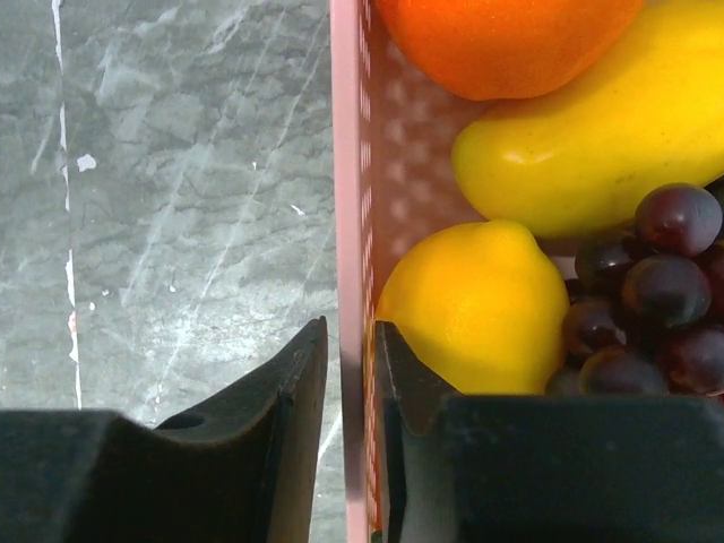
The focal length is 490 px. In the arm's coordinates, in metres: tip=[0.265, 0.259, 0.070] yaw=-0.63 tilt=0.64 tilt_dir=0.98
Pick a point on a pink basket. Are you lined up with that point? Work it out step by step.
Pink basket: at (399, 119)
Going straight down, the gripper lands at: (351, 330)
Offset right in the picture ≈ 0.016 m
Offset up in the picture ≈ 0.065 m
Picture right, in the arm's axes = (cos(yaw), sin(yaw)) = (cos(-0.63), sin(-0.63)) = (0.808, -0.589)
Picture up, in the arm's axes = (-sin(yaw), cos(yaw)) = (0.589, 0.808)
Move = offset right × picture right + offset up × picture up = 0.016 × (0.808, -0.589) + 0.065 × (0.589, 0.808) = (0.051, 0.043) m
Goal = tip + move = (0.265, 0.259) + (0.051, 0.043) = (0.316, 0.302) m
Length of the move = √(0.051² + 0.043²) = 0.067 m
Lined up (within 0.02 m)? 0.067 ≥ 0.02, so no
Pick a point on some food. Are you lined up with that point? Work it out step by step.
Food: at (497, 48)
Going straight down, the gripper lands at: (351, 330)
Offset right in the picture ≈ 0.039 m
Offset up in the picture ≈ 0.078 m
Picture right, in the arm's axes = (cos(yaw), sin(yaw)) = (cos(-0.63), sin(-0.63)) = (0.808, -0.589)
Picture up, in the arm's axes = (-sin(yaw), cos(yaw)) = (0.589, 0.808)
Move = offset right × picture right + offset up × picture up = 0.039 × (0.808, -0.589) + 0.078 × (0.589, 0.808) = (0.077, 0.040) m
Goal = tip + move = (0.265, 0.259) + (0.077, 0.040) = (0.342, 0.299) m
Length of the move = √(0.077² + 0.040²) = 0.087 m
Lined up (within 0.02 m)? 0.087 ≥ 0.02, so no
